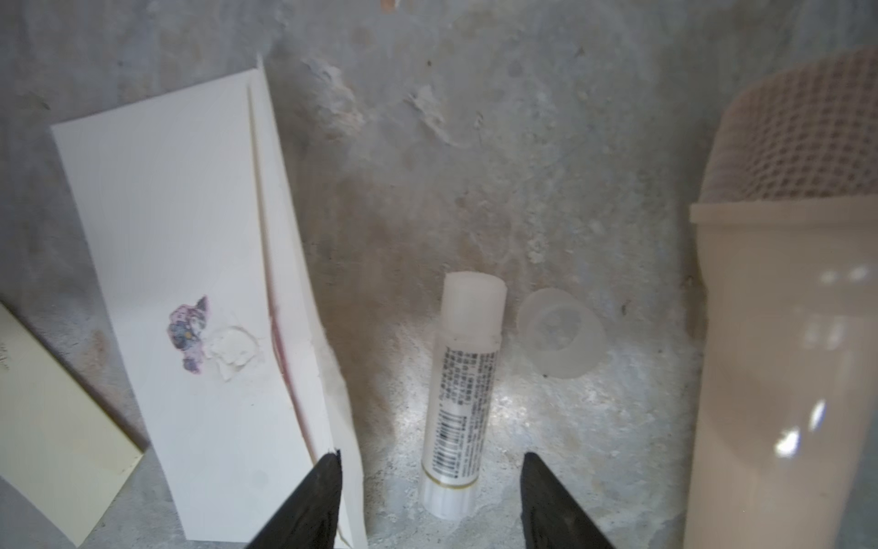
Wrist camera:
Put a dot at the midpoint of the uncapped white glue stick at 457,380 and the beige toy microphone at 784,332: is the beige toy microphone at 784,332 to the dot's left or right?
Right
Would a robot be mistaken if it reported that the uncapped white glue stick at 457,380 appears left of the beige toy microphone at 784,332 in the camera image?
No
